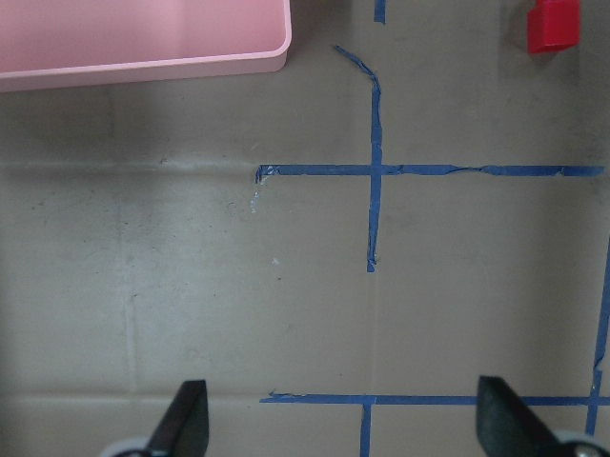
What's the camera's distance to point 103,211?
~44.0 cm
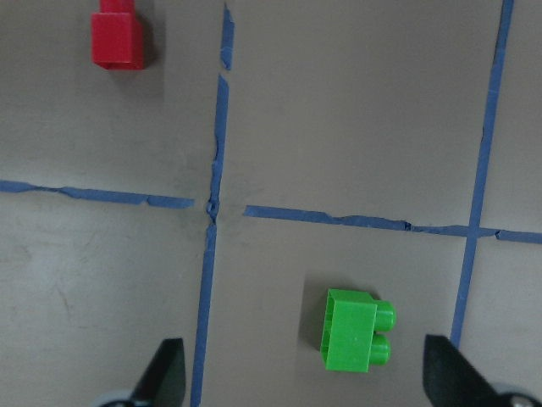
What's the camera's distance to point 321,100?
~34.5 cm
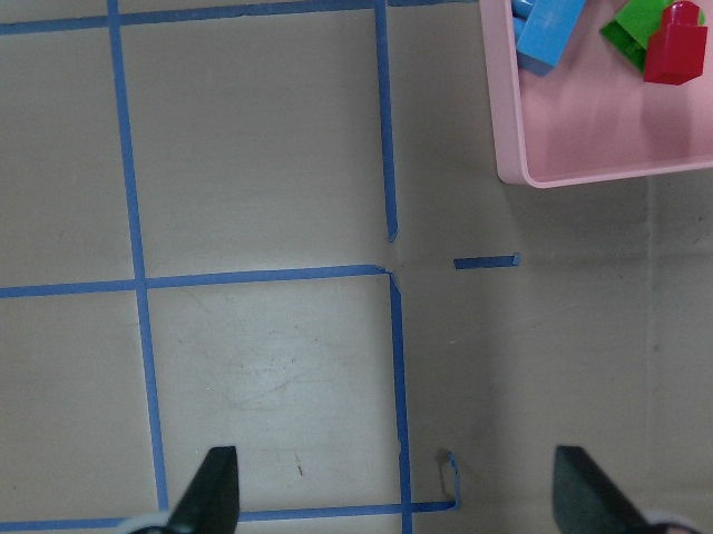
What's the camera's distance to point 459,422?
~50.2 cm
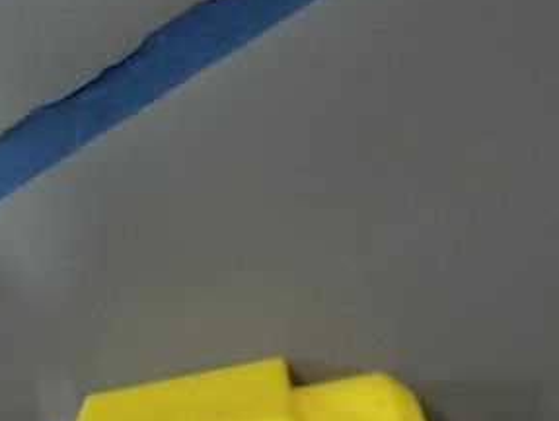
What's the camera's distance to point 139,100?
~15.6 cm
